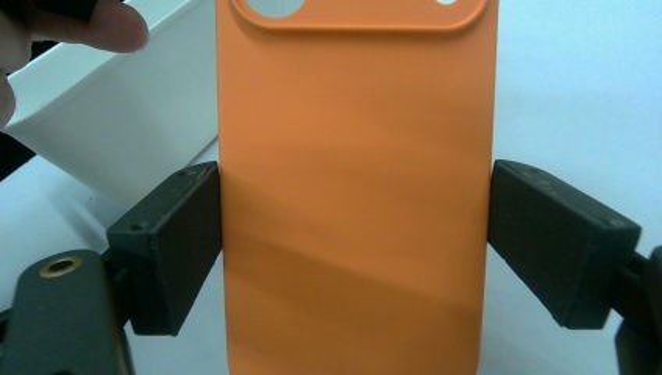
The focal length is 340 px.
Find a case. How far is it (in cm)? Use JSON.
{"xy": [355, 194], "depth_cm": 8.8}
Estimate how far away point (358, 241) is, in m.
0.089
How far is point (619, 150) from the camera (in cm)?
17.1
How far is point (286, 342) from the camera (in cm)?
9.0
